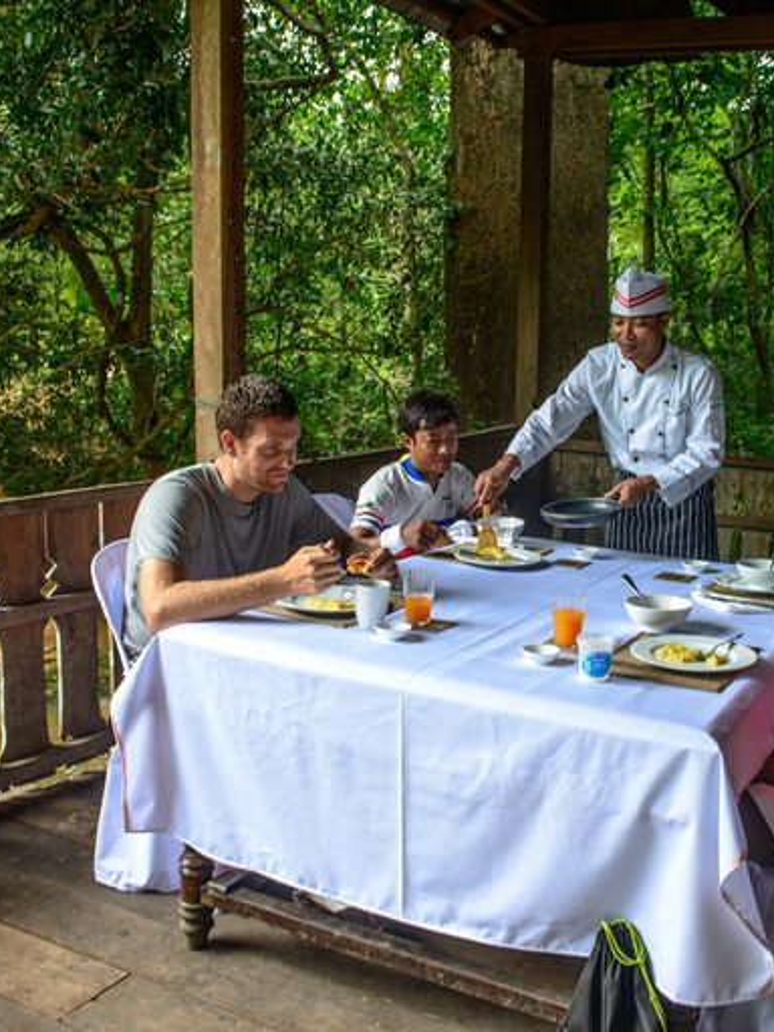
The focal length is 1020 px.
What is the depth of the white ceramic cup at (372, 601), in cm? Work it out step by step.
Opposite edges: (370, 578), (370, 631)
Physical span ≈ 11.5 cm
Apparent span = 631 − 578 = 53 px
Distance from the camera = focal length × physical span ÷ apparent span = 1020 × 11.5 ÷ 53 = 221.3 cm
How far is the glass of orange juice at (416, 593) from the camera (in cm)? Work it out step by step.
Opposite edges: (418, 567), (418, 626)
Physical span ≈ 13.1 cm
Apparent span = 626 − 567 = 59 px
Distance from the camera = focal length × physical span ÷ apparent span = 1020 × 13.1 ÷ 59 = 226.5 cm
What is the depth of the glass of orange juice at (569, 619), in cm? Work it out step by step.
Opposite edges: (569, 590), (569, 649)
Physical span ≈ 12.3 cm
Apparent span = 649 − 590 = 59 px
Distance from the camera = focal length × physical span ÷ apparent span = 1020 × 12.3 ÷ 59 = 212.6 cm
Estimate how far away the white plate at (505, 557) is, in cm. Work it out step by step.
Opposite edges: (453, 558), (543, 559)
Physical span ≈ 26.3 cm
Apparent span = √((543 − 453)² + (559 − 558)²) = 90 px
Distance from the camera = focal length × physical span ÷ apparent span = 1020 × 26.3 ÷ 90 = 298.1 cm
